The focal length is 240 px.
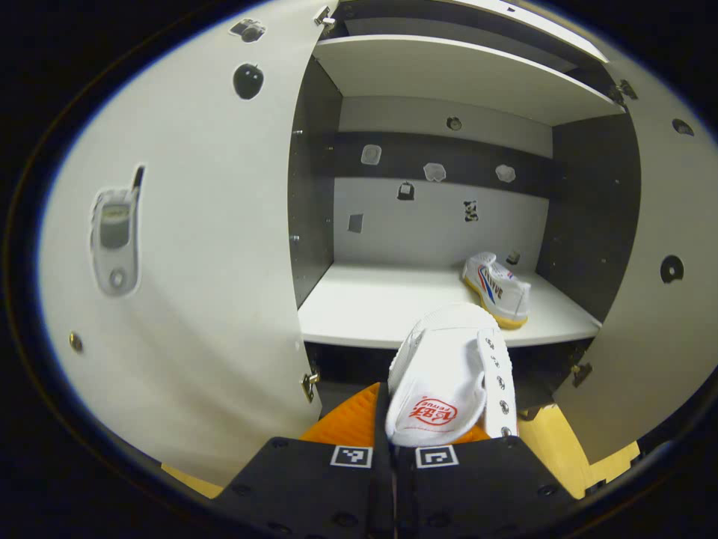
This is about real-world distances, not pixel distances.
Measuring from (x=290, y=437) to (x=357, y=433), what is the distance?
9.05 inches

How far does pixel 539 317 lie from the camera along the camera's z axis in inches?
11.47

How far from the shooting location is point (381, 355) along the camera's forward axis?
0.490 meters

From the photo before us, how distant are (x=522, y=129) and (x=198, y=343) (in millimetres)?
683

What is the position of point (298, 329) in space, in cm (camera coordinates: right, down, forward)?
(-7.7, 8.3, 28.1)

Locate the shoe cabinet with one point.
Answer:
(438,67)

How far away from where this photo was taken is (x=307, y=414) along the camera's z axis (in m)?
0.289

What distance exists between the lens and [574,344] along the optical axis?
0.912 ft

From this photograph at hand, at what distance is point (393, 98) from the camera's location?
40.4 centimetres

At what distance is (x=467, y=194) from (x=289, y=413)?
0.548m

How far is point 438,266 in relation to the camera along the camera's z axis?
52.7cm

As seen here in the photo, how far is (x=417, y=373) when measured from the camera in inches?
4.44

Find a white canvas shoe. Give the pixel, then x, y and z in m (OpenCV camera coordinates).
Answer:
[449,374], at (0.046, 0.063, 0.108)

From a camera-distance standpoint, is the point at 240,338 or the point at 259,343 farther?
the point at 259,343

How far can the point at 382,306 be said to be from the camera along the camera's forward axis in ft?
1.154

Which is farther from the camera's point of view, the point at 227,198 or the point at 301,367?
the point at 301,367

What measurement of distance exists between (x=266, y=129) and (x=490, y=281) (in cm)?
35.8

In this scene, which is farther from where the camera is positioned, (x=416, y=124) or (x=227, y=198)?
(x=416, y=124)

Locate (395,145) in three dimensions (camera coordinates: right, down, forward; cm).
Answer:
(6.8, -30.1, 44.5)
